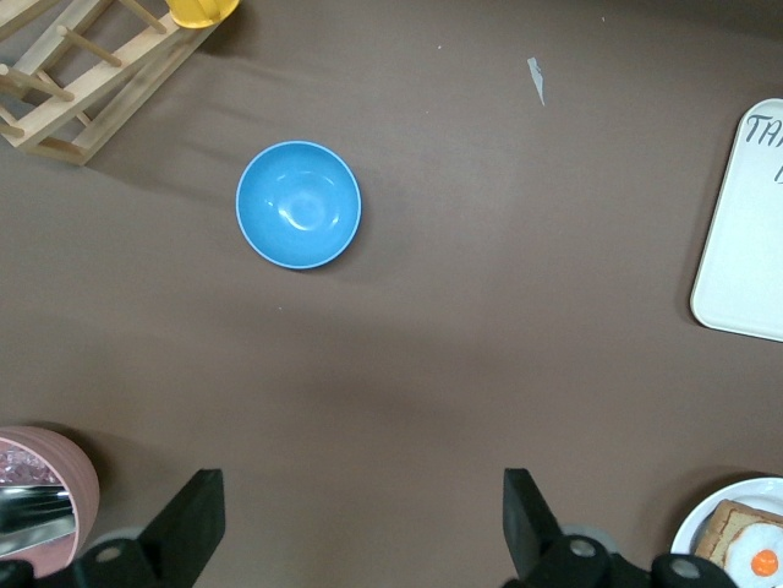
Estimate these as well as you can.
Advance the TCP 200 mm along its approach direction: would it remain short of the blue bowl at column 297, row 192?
yes
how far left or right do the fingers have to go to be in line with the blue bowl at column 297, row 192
4.0 in left
